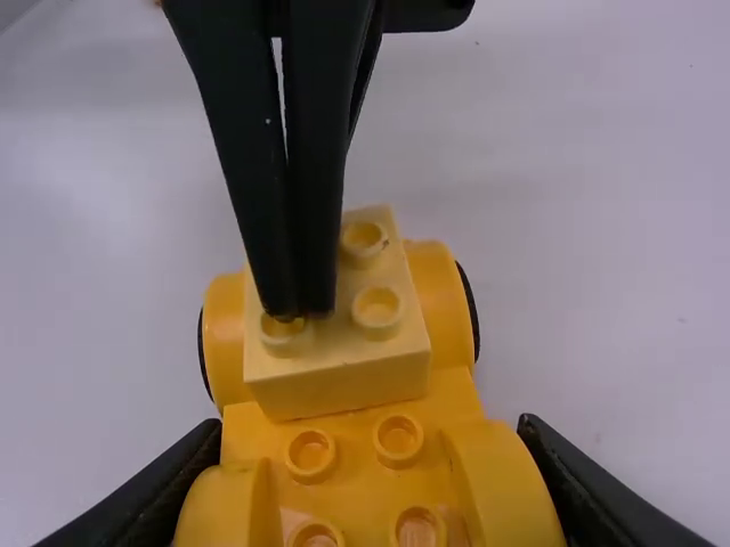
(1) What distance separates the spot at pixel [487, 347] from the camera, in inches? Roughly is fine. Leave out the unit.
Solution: 5
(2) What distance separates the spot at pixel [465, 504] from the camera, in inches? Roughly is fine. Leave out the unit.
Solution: 3
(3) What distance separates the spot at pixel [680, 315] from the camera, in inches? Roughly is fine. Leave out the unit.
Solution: 5
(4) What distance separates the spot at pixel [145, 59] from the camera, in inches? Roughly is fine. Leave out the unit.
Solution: 11
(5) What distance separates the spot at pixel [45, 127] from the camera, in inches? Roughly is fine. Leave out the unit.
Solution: 9
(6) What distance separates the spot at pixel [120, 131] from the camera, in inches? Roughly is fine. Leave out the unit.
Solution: 8
